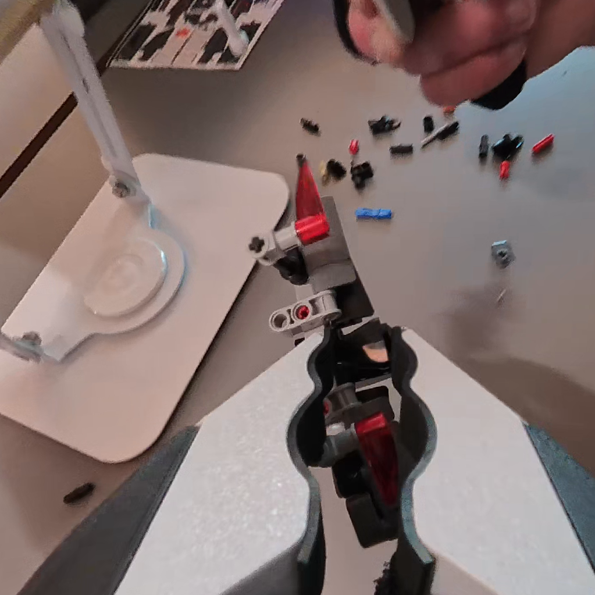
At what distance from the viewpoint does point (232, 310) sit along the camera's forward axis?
0.318m

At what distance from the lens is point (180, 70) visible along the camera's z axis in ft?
1.619

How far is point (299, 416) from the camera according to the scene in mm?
95

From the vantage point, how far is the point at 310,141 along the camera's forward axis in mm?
382

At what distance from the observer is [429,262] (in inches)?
11.31

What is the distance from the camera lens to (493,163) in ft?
1.027

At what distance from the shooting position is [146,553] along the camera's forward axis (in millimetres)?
67
